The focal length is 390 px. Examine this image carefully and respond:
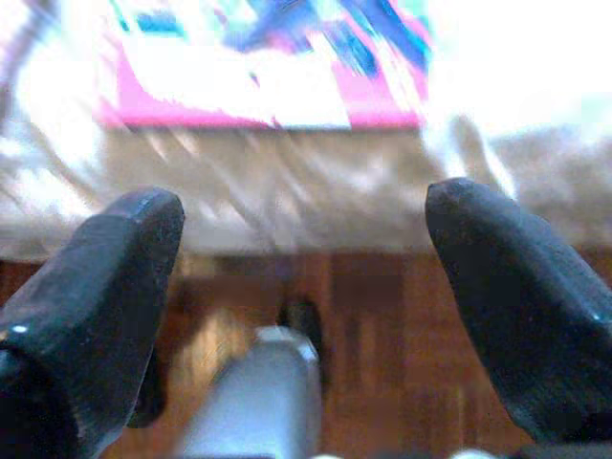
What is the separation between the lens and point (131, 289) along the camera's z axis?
0.068m

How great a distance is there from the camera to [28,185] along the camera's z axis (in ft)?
0.695

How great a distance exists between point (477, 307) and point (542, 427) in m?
0.023

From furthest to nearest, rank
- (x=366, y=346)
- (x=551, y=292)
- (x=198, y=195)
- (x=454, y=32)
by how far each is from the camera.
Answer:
(x=366, y=346) > (x=198, y=195) > (x=454, y=32) > (x=551, y=292)

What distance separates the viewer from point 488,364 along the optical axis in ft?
0.244

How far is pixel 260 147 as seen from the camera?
7.81 inches

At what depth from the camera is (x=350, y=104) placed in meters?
0.179

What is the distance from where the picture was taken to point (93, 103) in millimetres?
180

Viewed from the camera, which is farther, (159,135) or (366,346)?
(366,346)

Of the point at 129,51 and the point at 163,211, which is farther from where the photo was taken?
the point at 129,51

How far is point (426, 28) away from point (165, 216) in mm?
144

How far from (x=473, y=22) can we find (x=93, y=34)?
0.172 metres

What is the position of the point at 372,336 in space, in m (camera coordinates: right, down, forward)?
(0.128, 0.226, 0.754)

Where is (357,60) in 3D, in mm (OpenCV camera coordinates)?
(22, -73, 171)

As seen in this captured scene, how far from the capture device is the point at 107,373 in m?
0.062

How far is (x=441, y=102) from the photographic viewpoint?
182 mm

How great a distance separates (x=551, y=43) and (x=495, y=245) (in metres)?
0.154

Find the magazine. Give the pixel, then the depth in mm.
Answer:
(269,66), 170 mm
